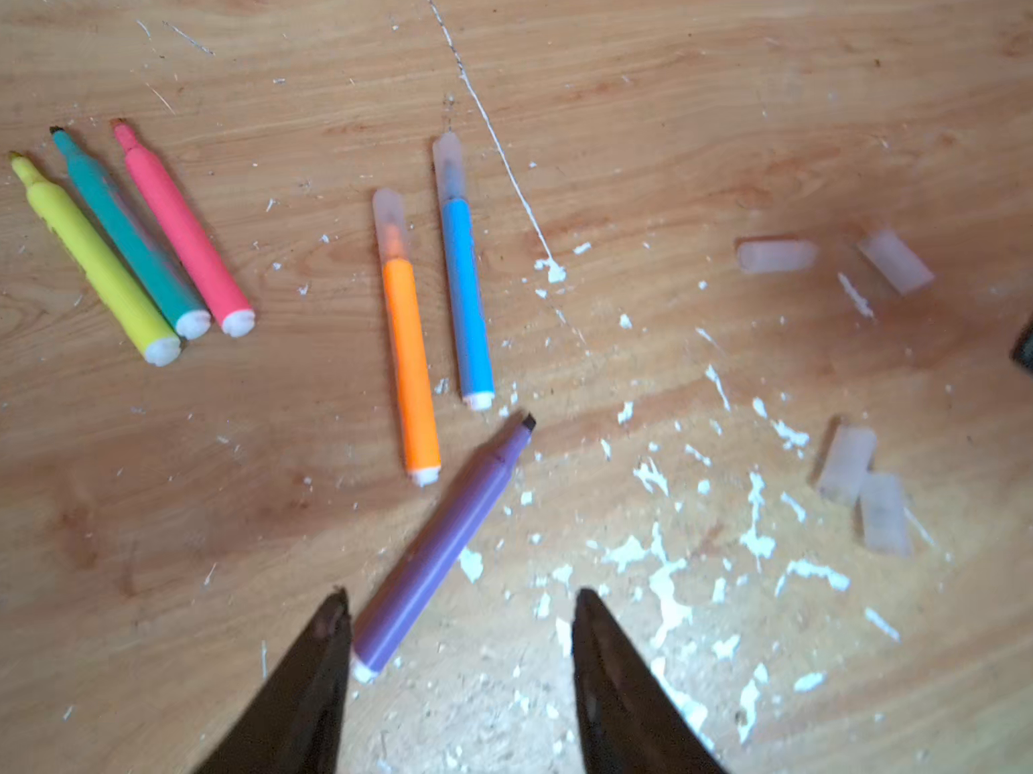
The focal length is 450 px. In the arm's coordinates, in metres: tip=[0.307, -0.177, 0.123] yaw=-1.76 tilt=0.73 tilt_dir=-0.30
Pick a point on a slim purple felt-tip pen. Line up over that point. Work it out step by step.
Slim purple felt-tip pen: at (407, 590)
Where the gripper would land: (423, 553)
Error right in the picture: about -0.007 m
Error up in the picture: about -0.012 m
Picture right, in the arm's axes = (cos(yaw), sin(yaw)) = (cos(-1.76), sin(-1.76)) = (-0.188, -0.982)
Picture up, in the arm's axes = (-sin(yaw), cos(yaw)) = (0.982, -0.188)
Move = error right * picture right + error up * picture up = -0.007 * (-0.188, -0.982) + (-0.012) * (0.982, -0.188) = (-0.010, 0.009) m
Goal = tip + move = (0.307, -0.177) + (-0.010, 0.009) = (0.297, -0.168) m
Length of the move = sqrt((-0.010)^2 + 0.009^2) = 0.013 m
Lined up before the move (within 0.02 m)? 0.013 < 0.02, so yes
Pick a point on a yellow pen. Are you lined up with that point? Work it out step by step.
Yellow pen: at (153, 336)
Where the gripper would land: (423, 553)
Error right in the picture: about -0.119 m
Error up in the picture: about 0.086 m
Picture right, in the arm's axes = (cos(yaw), sin(yaw)) = (cos(-1.76), sin(-1.76)) = (-0.188, -0.982)
Picture up, in the arm's axes = (-sin(yaw), cos(yaw)) = (0.982, -0.188)
Move = error right * picture right + error up * picture up = -0.119 * (-0.188, -0.982) + 0.086 * (0.982, -0.188) = (0.107, 0.101) m
Goal = tip + move = (0.307, -0.177) + (0.107, 0.101) = (0.414, -0.076) m
Length of the move = sqrt(0.107^2 + 0.101^2) = 0.147 m
Lined up (within 0.02 m)? 0.147 >= 0.02, so no
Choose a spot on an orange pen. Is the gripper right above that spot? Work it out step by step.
Orange pen: at (421, 439)
Where the gripper would land: (423, 553)
Error right in the picture: about -0.001 m
Error up in the picture: about 0.045 m
Picture right, in the arm's axes = (cos(yaw), sin(yaw)) = (cos(-1.76), sin(-1.76)) = (-0.188, -0.982)
Picture up, in the arm's axes = (-sin(yaw), cos(yaw)) = (0.982, -0.188)
Move = error right * picture right + error up * picture up = -0.001 * (-0.188, -0.982) + 0.045 * (0.982, -0.188) = (0.044, -0.007) m
Goal = tip + move = (0.307, -0.177) + (0.044, -0.007) = (0.351, -0.184) m
Length of the move = sqrt(0.044^2 + (-0.007)^2) = 0.045 m
Lined up (within 0.02 m)? 0.045 >= 0.02, so no
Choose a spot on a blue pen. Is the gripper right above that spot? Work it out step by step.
Blue pen: at (447, 152)
Where the gripper would land: (423, 553)
Error right in the picture: about 0.011 m
Error up in the picture: about 0.183 m
Picture right, in the arm's axes = (cos(yaw), sin(yaw)) = (cos(-1.76), sin(-1.76)) = (-0.188, -0.982)
Picture up, in the arm's axes = (-sin(yaw), cos(yaw)) = (0.982, -0.188)
Move = error right * picture right + error up * picture up = 0.011 * (-0.188, -0.982) + 0.183 * (0.982, -0.188) = (0.178, -0.045) m
Goal = tip + move = (0.307, -0.177) + (0.178, -0.045) = (0.485, -0.222) m
Length of the move = sqrt(0.178^2 + (-0.045)^2) = 0.184 m
Lined up (within 0.02 m)? 0.184 >= 0.02, so no
